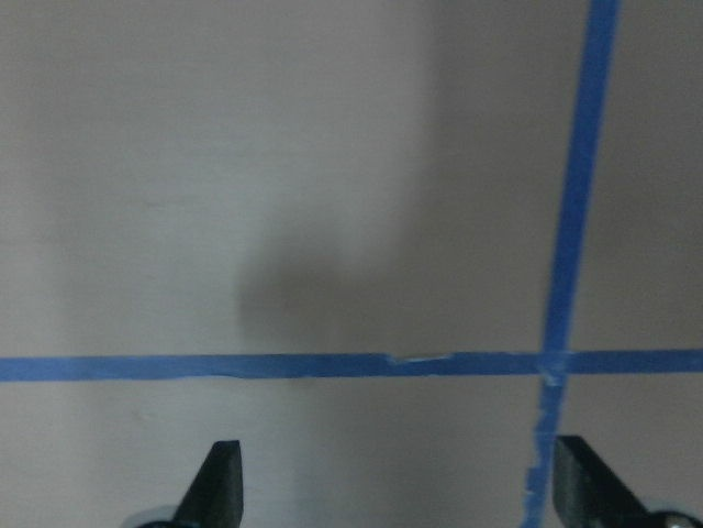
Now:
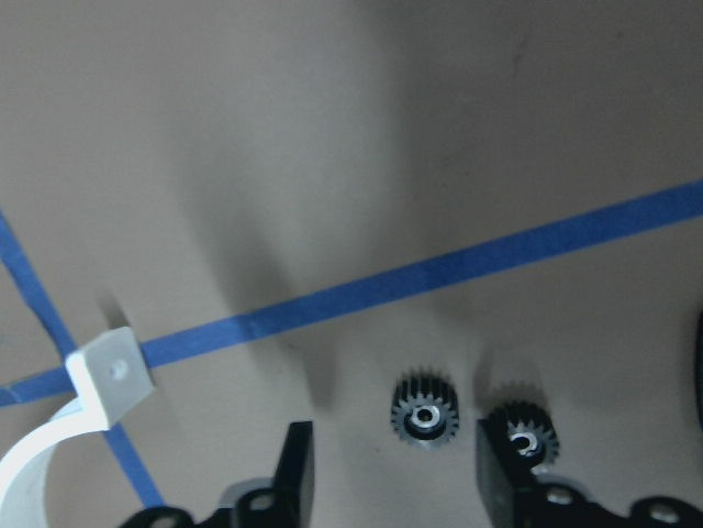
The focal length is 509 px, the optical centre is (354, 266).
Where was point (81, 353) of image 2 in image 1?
out of view
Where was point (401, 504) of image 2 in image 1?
out of view
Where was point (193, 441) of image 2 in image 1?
out of view
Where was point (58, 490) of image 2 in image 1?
out of view
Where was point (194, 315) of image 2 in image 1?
out of view
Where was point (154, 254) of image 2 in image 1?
out of view
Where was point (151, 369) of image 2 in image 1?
out of view
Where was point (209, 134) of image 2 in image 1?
out of view
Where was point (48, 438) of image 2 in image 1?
out of view
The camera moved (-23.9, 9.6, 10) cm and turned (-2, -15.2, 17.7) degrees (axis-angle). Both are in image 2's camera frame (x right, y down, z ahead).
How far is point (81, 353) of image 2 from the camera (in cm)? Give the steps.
Same point in image 1: out of view, so can't triangulate
Estimated depth ≈ 15.1 cm
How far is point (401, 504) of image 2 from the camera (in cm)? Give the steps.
Same point in image 1: out of view, so can't triangulate
Estimated depth ≈ 18.3 cm
